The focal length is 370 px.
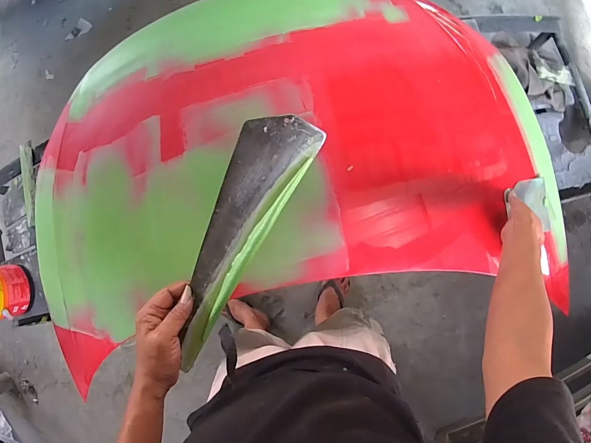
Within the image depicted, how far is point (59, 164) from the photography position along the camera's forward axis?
2.422ft

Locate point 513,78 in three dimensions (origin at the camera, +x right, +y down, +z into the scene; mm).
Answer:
(493, -335, 691)

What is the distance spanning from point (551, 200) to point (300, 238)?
0.575 meters

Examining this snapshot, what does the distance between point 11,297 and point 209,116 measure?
71.6 centimetres

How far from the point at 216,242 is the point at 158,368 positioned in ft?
0.530

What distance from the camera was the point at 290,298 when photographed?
1458 mm

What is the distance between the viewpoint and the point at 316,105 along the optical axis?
65.2 cm

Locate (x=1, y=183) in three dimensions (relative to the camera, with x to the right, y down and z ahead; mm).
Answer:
(-929, -145, 898)

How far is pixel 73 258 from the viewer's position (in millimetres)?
750

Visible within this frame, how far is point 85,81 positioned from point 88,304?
52.7cm

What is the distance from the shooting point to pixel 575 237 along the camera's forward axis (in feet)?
4.478

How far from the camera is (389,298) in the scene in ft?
4.666

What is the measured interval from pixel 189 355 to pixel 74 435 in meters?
1.976

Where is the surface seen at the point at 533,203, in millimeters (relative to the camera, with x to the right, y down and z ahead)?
(512, -49, 676)

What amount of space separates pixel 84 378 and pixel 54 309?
211 mm

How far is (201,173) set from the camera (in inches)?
26.90

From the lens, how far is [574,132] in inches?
51.91

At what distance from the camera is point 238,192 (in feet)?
1.365
